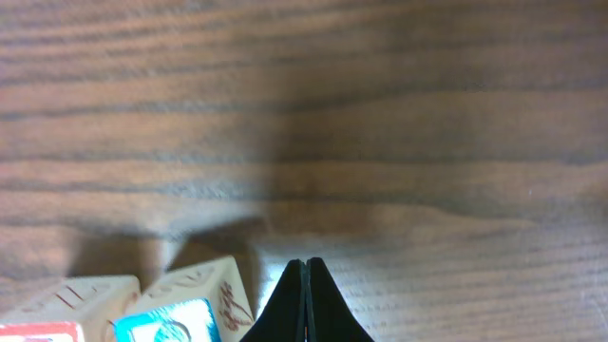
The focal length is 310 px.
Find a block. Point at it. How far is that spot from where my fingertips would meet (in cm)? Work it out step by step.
Where the fingertips would meet: at (300, 283), depth ≈ 9.5 cm
Block: at (197, 293), depth ≈ 9.1 cm
Forward = object depth − fingertip depth = 9.1 − 9.5 = -0.4 cm
Right of the fingertips ≈ -3.1 cm
Down from the fingertips ≈ 0.2 cm
Straight-line distance = √(forward² + right² + down²) = √((-0.4)² + (-3.1)² + 0.2²) = 3.1 cm
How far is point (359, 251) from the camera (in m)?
0.113
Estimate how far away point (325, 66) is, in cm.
10.7
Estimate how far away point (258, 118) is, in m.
0.109
